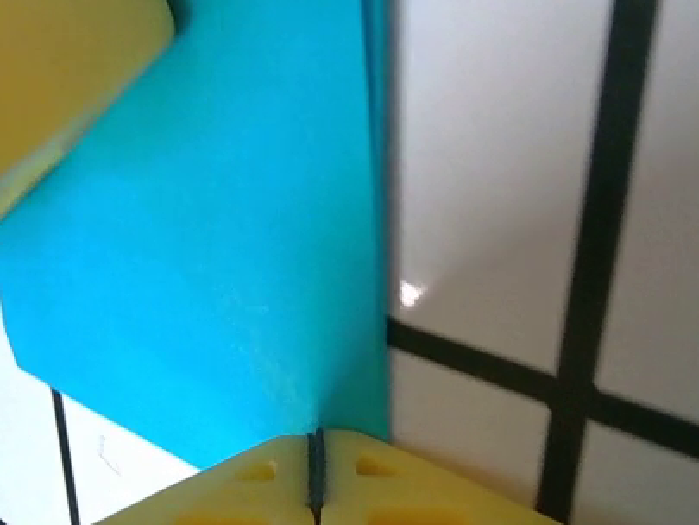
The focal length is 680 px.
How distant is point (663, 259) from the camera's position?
0.207 ft

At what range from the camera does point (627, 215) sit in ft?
0.21

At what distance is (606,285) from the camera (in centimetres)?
6.7

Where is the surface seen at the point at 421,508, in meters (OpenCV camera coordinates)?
(0.007, 0.025, 0.073)

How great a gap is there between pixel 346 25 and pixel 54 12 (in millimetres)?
32

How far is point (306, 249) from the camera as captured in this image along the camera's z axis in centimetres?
8.7

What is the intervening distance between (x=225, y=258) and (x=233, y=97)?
0.076 ft

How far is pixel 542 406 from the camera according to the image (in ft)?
0.25

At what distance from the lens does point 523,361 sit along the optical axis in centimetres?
7.5

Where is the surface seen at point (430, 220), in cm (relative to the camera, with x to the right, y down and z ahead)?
(0.9, -0.5, 7.6)

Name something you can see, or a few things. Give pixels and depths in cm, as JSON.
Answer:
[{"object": "paper", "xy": [252, 182], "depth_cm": 8.9}]

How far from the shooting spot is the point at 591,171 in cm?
6.4

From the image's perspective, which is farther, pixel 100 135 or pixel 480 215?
pixel 100 135

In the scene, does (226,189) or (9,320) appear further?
(9,320)

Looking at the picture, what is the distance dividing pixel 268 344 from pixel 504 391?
0.03 meters

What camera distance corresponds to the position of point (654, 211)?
6.2 cm

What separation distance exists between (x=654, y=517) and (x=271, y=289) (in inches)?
2.01

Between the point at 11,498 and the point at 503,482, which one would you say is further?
the point at 11,498
